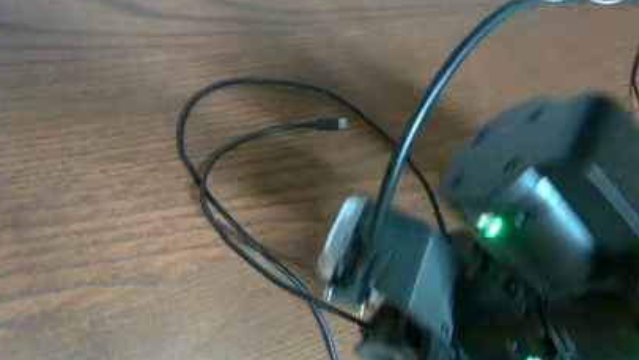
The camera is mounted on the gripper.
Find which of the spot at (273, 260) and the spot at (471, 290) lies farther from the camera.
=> spot at (273, 260)
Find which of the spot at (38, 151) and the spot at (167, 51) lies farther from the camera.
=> spot at (167, 51)
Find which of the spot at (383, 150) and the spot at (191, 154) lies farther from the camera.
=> spot at (383, 150)
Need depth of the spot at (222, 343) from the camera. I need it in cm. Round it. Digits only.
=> 39
